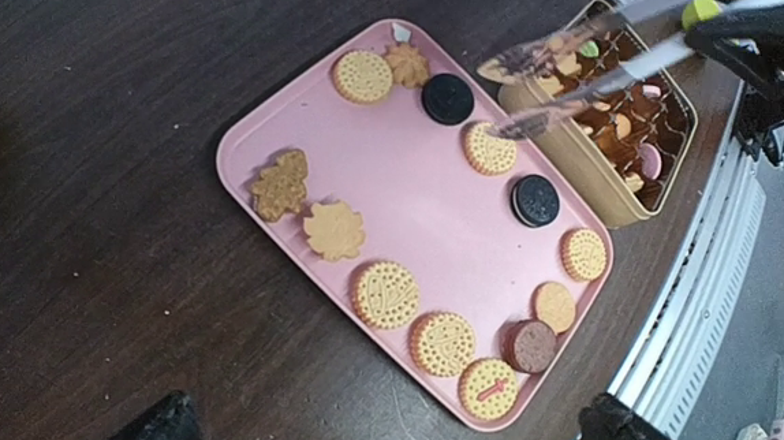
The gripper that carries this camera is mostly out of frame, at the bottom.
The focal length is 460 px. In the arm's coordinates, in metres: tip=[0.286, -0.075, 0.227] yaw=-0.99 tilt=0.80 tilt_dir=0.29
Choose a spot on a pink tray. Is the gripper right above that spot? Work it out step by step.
Pink tray: at (436, 217)
Spot straight below the gripper: (298, 366)
Error right in the picture ≈ 0.101 m
Error up in the picture ≈ 0.114 m
Picture right, in the arm's axes = (cos(yaw), sin(yaw)) = (cos(-0.99), sin(-0.99)) = (0.549, -0.836)
Picture up, in the arm's axes = (-sin(yaw), cos(yaw)) = (0.836, 0.549)
Move = error right × picture right + error up × picture up = 0.101 × (0.549, -0.836) + 0.114 × (0.836, 0.549) = (0.151, -0.022) m
Goal = tip + move = (0.286, -0.075) + (0.151, -0.022) = (0.437, -0.097) m
Length of the move = √(0.151² + (-0.022)²) = 0.153 m
Lined up (within 0.02 m)? 0.153 ≥ 0.02, so no
